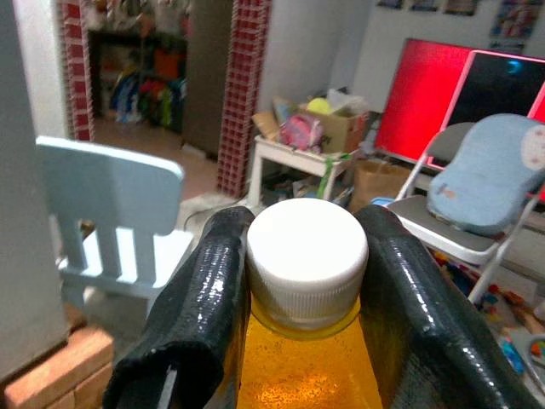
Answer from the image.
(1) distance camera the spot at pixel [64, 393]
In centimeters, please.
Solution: Seen from the camera, the spot at pixel [64, 393] lies at a depth of 76.3 cm.
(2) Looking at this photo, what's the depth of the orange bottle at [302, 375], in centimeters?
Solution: Seen from the camera, the orange bottle at [302, 375] lies at a depth of 9.2 cm.
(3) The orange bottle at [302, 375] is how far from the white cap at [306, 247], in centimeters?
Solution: The orange bottle at [302, 375] lies at a distance from the white cap at [306, 247] of about 4.1 cm.
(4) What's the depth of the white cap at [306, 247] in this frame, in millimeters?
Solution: Along the camera's viewing axis, the white cap at [306, 247] is 75 mm out.
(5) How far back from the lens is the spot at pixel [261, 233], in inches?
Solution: From the lens, the spot at pixel [261, 233] is about 3.2 in away.
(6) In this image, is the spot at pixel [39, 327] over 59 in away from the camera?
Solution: no
